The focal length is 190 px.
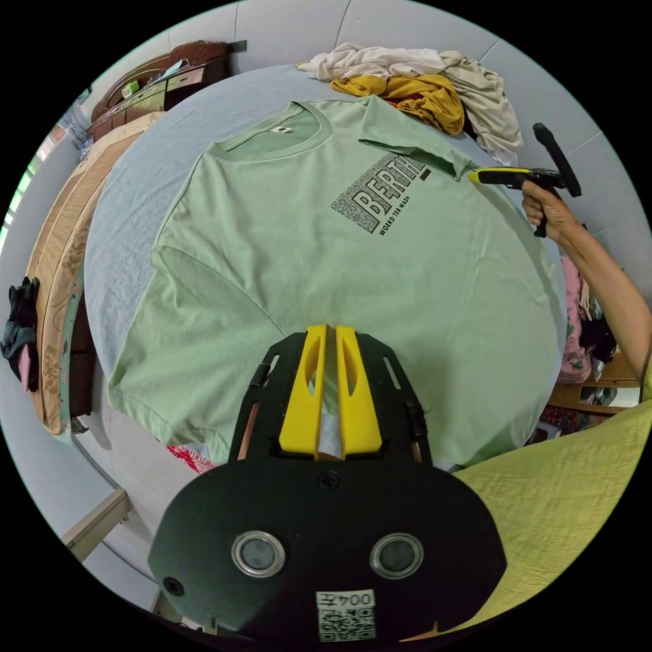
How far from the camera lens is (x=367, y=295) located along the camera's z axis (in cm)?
18.5

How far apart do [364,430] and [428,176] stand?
0.355 metres

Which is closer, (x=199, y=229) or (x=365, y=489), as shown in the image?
(x=365, y=489)

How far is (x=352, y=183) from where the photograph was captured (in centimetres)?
19.6

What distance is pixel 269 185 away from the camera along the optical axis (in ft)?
0.588

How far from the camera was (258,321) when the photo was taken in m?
0.161

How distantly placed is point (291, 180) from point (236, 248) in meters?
0.111

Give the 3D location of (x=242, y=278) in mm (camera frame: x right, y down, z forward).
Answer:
(-78, -48, 160)

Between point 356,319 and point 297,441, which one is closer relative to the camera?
point 297,441

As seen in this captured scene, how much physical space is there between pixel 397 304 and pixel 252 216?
0.590ft

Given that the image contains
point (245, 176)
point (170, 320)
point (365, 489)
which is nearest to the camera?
point (365, 489)

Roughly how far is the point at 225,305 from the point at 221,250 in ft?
0.190

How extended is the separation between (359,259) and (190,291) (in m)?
0.166

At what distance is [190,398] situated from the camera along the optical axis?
136 millimetres

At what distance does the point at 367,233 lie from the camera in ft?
0.630

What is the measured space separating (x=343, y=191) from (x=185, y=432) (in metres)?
0.305

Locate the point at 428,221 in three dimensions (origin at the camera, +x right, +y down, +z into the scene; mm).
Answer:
(132, -145, 208)

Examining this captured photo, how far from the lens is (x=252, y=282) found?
16.2 cm

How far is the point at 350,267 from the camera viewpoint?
185 millimetres

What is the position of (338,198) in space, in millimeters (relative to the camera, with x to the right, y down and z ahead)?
(12, -153, 191)

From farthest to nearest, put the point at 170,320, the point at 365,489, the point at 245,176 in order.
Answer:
the point at 245,176, the point at 170,320, the point at 365,489

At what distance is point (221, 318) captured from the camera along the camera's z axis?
0.518 feet

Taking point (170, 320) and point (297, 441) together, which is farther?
point (170, 320)
